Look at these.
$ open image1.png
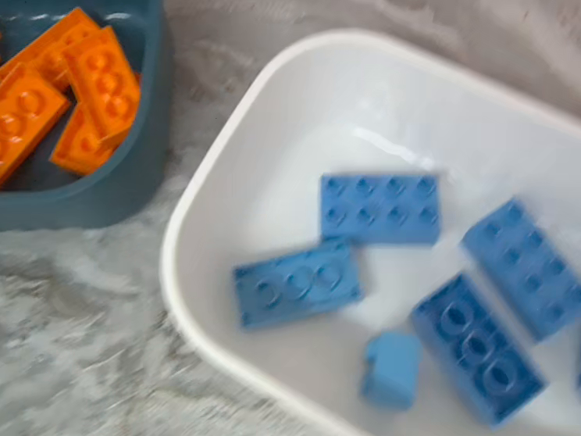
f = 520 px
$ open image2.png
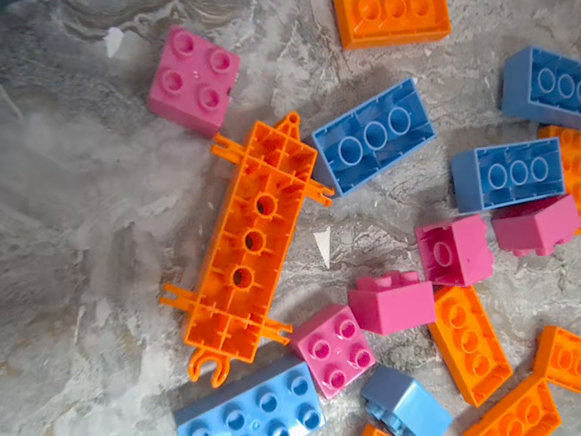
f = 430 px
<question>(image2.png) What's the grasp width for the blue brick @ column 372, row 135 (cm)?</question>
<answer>Just about 3.3 cm.</answer>
